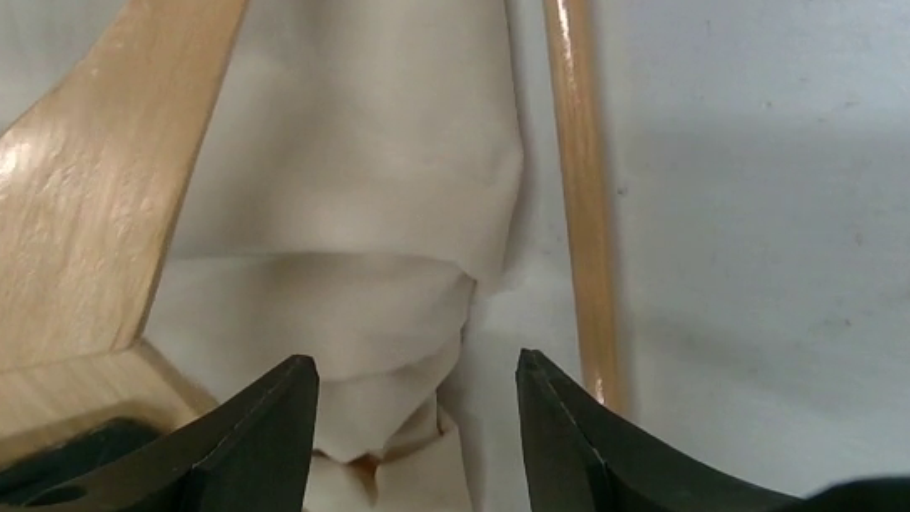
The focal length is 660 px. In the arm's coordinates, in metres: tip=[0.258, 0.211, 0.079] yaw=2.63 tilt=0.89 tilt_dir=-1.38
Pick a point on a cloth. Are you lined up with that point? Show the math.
Cloth: pixel (345, 220)
Spot straight below the gripper: (544, 307)
Gap right in the image: about -0.046 m
Gap up in the image: about 0.026 m
Image right, in the arm's axes = (cos(yaw), sin(yaw)) = (cos(2.63), sin(2.63)) = (-0.872, 0.490)
Image up, in the arm's axes = (-sin(yaw), cos(yaw)) = (-0.490, -0.872)
Move = gap right * image right + gap up * image up = -0.046 * (-0.872, 0.490) + 0.026 * (-0.490, -0.872) = (0.027, -0.045) m
New position = tip + move = (0.258, 0.211) + (0.027, -0.045) = (0.285, 0.166) m
Distance to move = sqrt(0.027^2 + (-0.045)^2) = 0.052 m
Lined up (within 0.02 m)? 0.052 >= 0.02, so no
